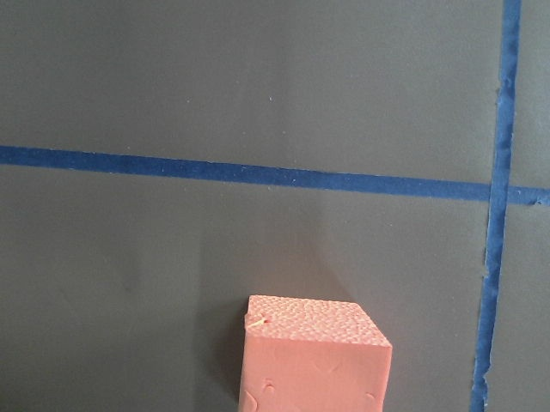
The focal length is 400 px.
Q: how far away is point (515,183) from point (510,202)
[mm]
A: 11 mm
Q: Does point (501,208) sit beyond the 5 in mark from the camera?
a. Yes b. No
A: a
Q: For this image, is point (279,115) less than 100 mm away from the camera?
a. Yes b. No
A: b
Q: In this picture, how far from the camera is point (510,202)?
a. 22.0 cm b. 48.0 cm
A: a
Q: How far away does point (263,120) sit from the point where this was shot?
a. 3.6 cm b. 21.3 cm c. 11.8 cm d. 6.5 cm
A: b
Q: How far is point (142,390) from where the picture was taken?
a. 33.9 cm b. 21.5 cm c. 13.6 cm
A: b
